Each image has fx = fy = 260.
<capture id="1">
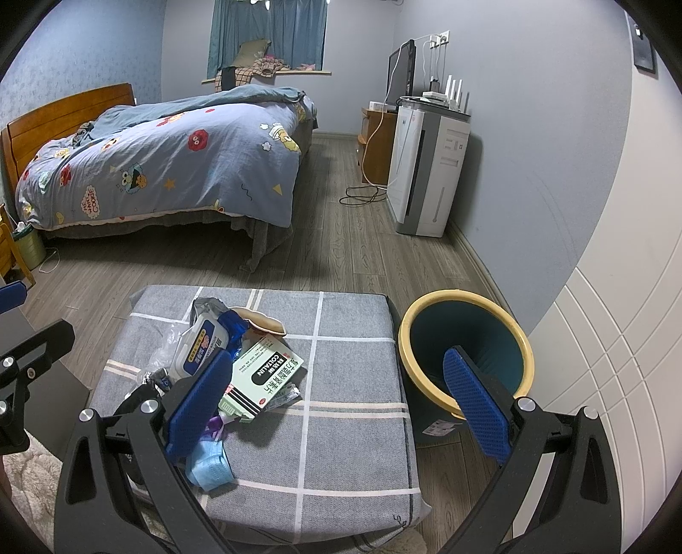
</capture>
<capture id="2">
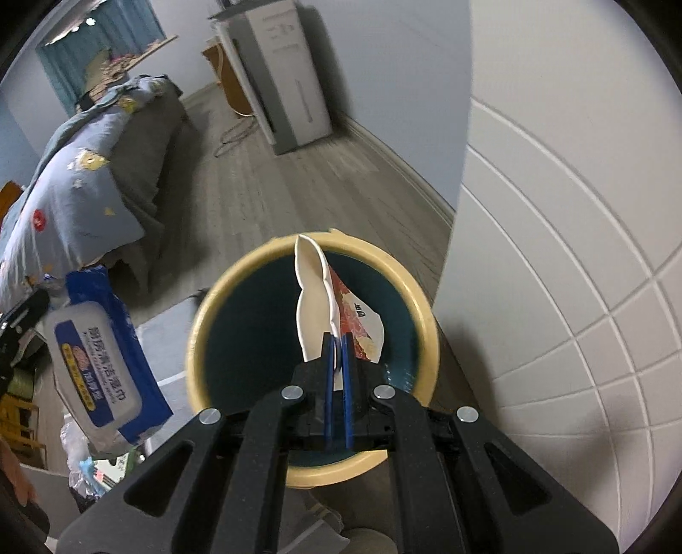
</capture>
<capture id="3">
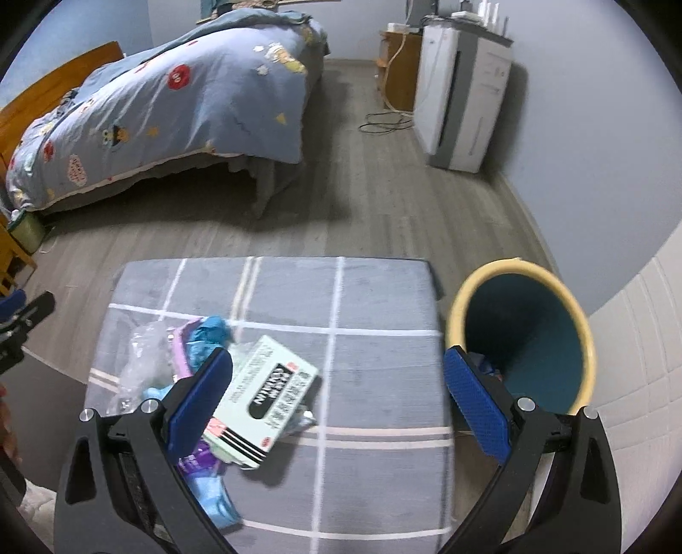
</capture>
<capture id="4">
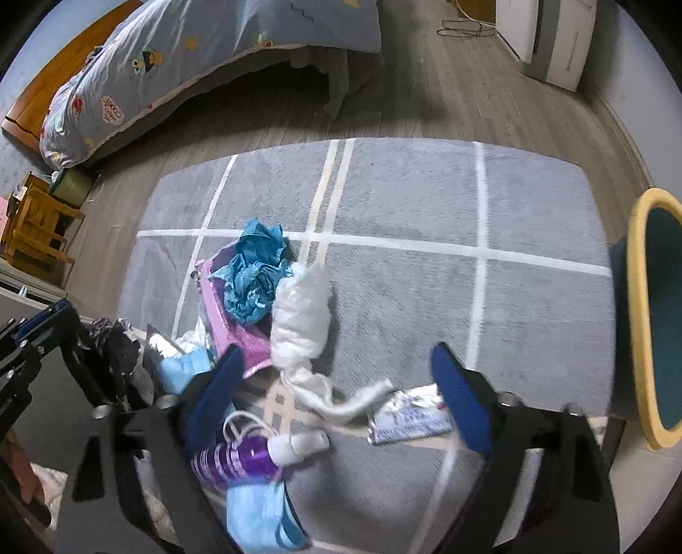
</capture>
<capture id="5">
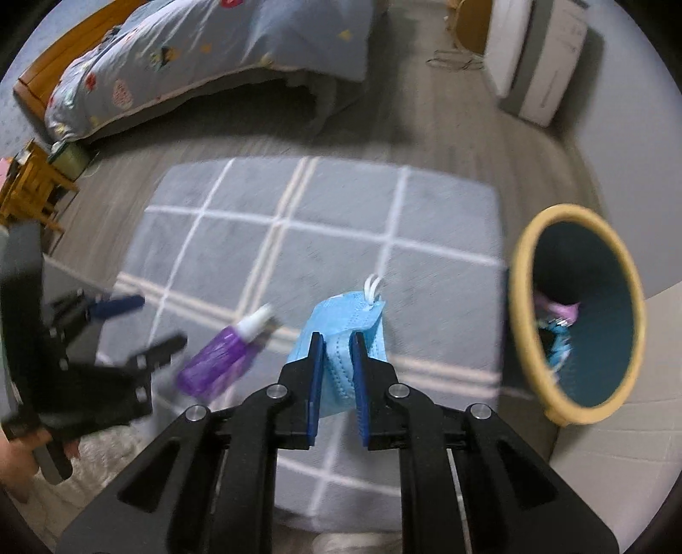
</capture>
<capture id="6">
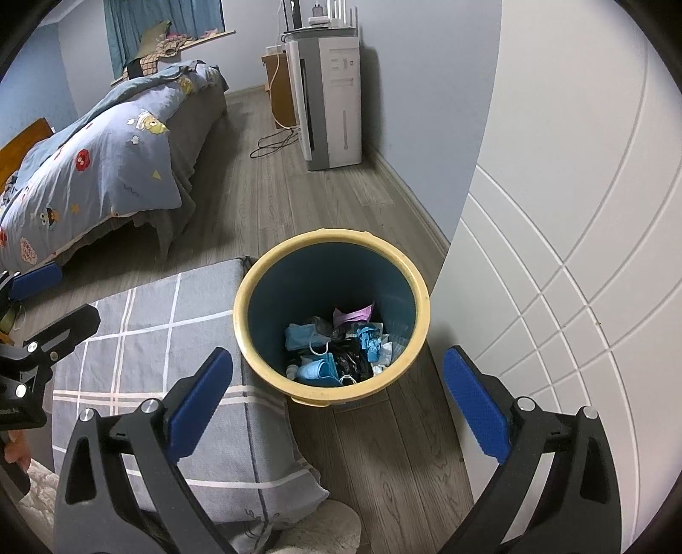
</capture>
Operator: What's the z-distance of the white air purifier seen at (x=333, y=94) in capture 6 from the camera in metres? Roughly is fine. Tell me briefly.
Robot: 0.79 m, roughly.
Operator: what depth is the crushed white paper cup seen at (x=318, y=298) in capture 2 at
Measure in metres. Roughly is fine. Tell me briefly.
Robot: Maybe 0.14 m.
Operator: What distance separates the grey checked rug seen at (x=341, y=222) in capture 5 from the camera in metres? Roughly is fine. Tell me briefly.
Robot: Maybe 0.28 m.
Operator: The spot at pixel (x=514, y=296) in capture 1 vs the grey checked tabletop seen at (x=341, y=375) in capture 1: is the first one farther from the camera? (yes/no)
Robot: yes
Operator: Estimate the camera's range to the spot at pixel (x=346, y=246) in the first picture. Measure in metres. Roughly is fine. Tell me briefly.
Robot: It's about 1.05 m away.
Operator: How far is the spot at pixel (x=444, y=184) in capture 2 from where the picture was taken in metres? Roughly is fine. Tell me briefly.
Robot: 0.48 m or so.
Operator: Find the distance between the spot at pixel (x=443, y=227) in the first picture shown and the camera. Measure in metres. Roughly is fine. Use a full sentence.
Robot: The camera is 1.14 m from the spot at pixel (x=443, y=227) in the first picture shown.
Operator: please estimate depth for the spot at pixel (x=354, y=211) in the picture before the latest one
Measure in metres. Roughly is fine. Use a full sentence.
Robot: The spot at pixel (x=354, y=211) in the picture before the latest one sits about 0.29 m away.
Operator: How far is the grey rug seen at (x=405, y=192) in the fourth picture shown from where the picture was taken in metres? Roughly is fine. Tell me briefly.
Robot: Its depth is about 0.19 m.
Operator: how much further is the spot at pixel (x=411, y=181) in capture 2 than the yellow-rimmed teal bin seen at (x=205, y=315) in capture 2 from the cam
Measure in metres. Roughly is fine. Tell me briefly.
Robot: Estimated 0.33 m.
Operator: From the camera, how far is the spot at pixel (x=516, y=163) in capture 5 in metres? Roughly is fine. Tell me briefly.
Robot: About 0.57 m.
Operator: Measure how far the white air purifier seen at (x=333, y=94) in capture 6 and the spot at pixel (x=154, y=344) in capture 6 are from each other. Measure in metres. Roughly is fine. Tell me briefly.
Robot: Roughly 0.94 m in a straight line.
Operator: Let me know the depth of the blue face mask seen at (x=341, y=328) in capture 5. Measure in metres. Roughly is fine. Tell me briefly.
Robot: That's 0.14 m.
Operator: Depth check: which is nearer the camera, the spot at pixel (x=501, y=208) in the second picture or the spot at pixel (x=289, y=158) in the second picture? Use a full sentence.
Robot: It looks like the spot at pixel (x=501, y=208) in the second picture is nearer.
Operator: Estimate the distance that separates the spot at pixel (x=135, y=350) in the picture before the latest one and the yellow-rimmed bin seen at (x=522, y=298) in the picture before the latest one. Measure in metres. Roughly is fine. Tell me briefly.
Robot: The distance is about 0.44 m.
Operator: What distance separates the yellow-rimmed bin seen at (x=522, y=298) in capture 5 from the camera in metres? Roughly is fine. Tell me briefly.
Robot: Close to 0.20 m.
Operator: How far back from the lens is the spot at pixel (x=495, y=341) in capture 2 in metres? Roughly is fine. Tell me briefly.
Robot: Around 0.26 m.
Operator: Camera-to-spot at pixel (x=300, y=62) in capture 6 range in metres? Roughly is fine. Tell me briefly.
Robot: 0.66 m, roughly.
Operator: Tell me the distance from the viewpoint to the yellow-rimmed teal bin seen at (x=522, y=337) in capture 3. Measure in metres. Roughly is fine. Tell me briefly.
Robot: The depth is 0.39 m.
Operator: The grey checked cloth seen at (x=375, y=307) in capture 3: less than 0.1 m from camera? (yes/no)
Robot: no
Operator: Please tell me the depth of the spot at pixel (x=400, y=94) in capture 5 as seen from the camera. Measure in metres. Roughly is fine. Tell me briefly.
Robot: It's about 0.71 m away.
